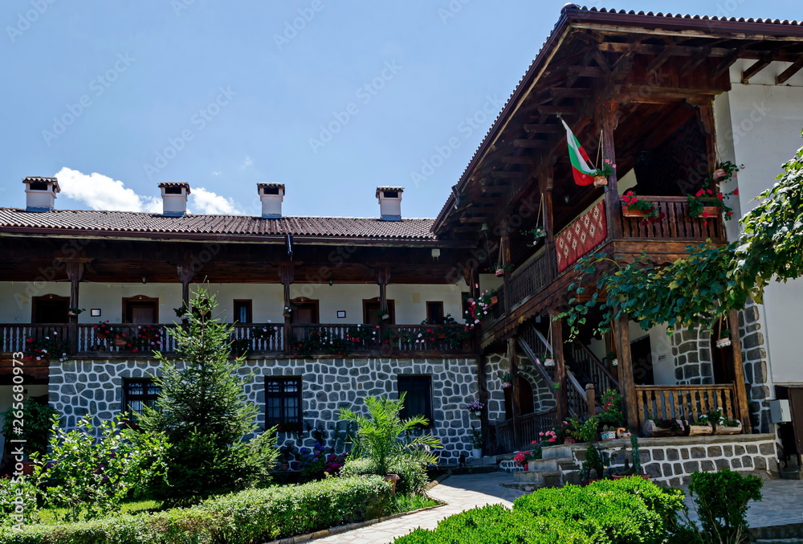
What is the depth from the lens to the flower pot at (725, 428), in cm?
1032.8
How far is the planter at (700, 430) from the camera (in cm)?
1024.2
